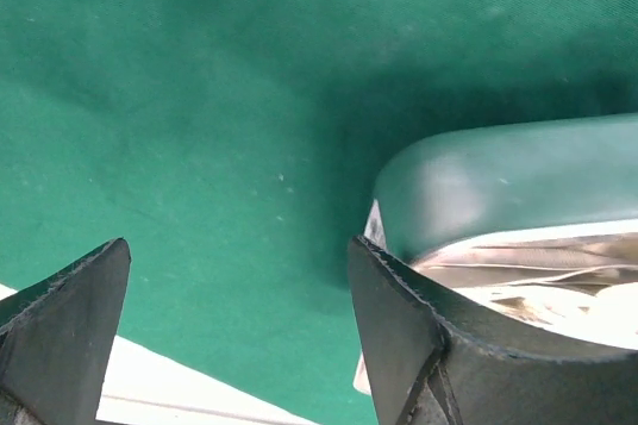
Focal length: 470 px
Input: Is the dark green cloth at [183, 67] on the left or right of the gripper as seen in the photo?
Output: left
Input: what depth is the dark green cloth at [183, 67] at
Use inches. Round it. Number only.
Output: 7
